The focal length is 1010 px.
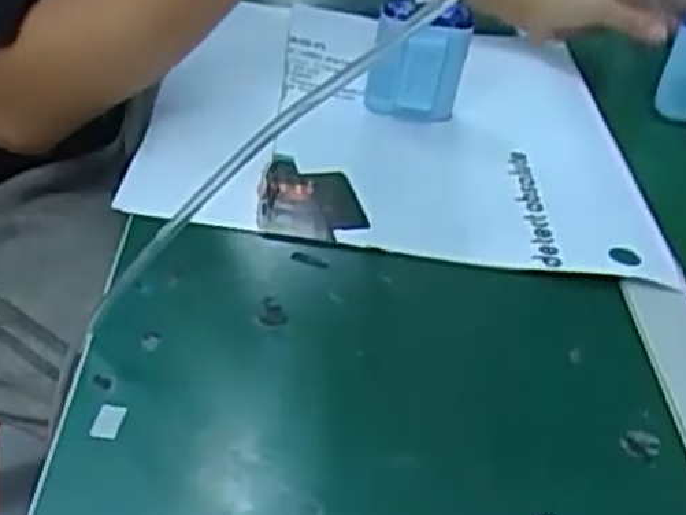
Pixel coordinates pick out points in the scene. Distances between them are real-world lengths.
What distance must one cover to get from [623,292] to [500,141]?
18.9 cm

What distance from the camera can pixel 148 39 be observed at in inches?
25.08

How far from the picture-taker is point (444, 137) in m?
0.772

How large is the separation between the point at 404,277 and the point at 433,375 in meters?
0.085

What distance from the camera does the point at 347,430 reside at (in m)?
0.480

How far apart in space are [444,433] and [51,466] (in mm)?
184

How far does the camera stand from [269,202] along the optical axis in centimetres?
63.0

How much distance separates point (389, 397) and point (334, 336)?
0.050m

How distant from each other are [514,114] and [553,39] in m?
0.146

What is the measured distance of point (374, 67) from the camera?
76.3 cm

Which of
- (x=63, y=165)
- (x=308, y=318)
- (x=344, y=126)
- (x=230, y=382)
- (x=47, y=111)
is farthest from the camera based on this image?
(x=63, y=165)

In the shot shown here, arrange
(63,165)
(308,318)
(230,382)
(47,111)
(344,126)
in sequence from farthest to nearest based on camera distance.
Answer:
1. (63,165)
2. (344,126)
3. (47,111)
4. (308,318)
5. (230,382)

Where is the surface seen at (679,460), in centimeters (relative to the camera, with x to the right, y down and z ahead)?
(16.0, 9.7, 50.2)

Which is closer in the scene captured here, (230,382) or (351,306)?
(230,382)

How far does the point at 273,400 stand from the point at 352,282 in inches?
4.47

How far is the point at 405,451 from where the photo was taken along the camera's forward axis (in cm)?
48.0

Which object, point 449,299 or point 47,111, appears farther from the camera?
point 47,111

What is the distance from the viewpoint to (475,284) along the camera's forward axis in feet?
1.937

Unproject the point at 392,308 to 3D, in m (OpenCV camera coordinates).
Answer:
(0.026, 0.028, 0.556)

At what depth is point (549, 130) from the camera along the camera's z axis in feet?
2.631

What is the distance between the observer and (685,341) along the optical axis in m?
0.576

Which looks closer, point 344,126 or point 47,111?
point 47,111

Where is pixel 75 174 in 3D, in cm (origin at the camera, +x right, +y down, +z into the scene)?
(-23.5, -7.3, 87.7)
